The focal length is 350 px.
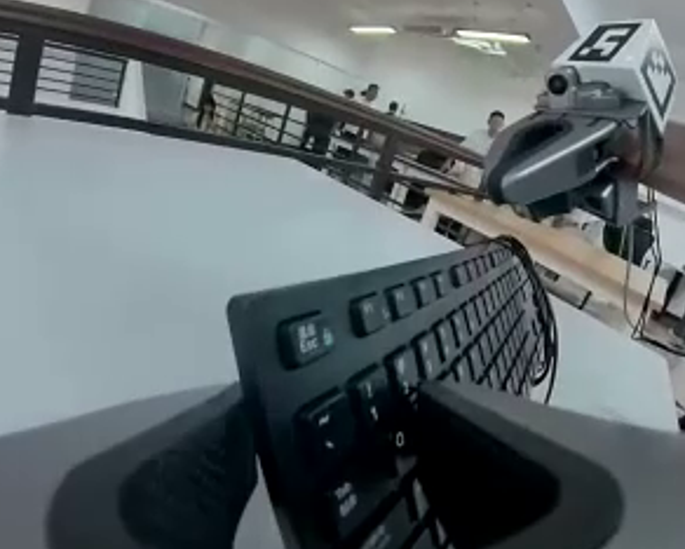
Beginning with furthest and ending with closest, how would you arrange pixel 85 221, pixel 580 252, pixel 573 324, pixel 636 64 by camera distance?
pixel 580 252
pixel 573 324
pixel 85 221
pixel 636 64

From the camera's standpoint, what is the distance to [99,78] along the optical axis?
4356mm

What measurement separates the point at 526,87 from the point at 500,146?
568.5cm

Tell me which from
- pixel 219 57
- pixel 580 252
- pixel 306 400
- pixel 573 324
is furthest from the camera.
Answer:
pixel 580 252

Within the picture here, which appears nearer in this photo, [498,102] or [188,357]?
[188,357]

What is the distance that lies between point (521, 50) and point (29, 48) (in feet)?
19.422

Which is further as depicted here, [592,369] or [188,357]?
[592,369]

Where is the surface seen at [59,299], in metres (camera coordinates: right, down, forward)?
(-0.181, 0.021, 0.195)

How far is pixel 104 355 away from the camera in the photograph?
0.576 feet

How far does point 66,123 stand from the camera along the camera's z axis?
1.849 feet

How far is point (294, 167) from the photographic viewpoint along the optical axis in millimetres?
923

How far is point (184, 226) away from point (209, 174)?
263mm

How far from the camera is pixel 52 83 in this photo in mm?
3960

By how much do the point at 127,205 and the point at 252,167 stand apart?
426mm

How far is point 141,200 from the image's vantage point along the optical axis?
0.384 metres

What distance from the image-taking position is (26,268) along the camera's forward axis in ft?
0.666

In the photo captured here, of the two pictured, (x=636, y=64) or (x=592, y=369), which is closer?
(x=636, y=64)

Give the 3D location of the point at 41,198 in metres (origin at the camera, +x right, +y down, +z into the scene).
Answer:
(-0.310, -0.068, 0.292)

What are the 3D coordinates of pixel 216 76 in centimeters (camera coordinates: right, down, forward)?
(-34.0, -52.5, 82.4)

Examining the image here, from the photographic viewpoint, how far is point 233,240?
0.376 metres

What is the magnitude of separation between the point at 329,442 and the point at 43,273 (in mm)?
241

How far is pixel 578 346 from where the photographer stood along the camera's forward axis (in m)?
0.398

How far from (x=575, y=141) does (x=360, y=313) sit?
0.213 meters
